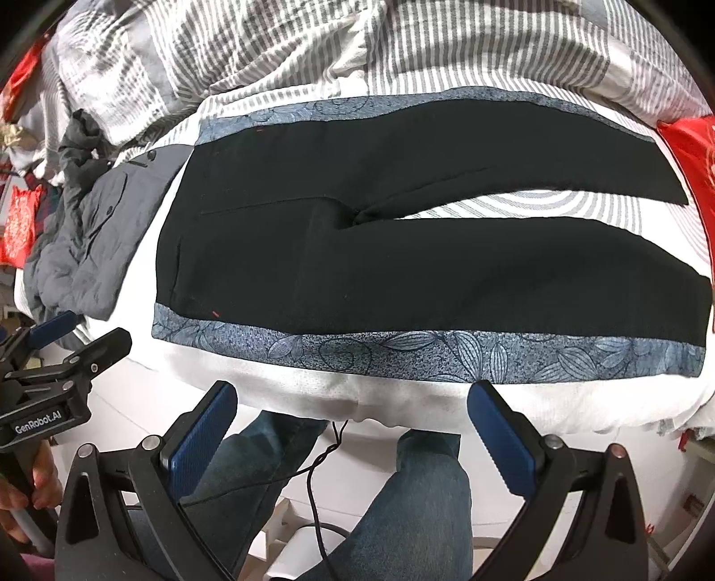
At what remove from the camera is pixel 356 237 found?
0.836 feet

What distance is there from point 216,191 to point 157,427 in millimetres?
1351

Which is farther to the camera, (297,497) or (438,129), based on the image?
(297,497)

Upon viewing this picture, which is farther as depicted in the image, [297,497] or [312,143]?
[297,497]

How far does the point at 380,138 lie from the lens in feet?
0.87

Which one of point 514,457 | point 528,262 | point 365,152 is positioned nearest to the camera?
point 514,457

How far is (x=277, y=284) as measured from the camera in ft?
0.87

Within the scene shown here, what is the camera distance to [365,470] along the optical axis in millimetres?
780

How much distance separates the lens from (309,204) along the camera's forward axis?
272mm

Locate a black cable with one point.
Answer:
[310,471]

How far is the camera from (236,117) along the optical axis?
31.4cm

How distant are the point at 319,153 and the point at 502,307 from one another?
255 millimetres

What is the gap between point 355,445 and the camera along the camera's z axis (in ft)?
2.61

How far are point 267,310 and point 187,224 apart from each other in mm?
175

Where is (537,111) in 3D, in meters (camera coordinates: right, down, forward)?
(0.224, -0.240, 0.217)

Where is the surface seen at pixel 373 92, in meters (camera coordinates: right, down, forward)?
(0.027, -0.318, 0.317)

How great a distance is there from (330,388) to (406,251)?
0.502ft

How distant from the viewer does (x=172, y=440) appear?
0.07m
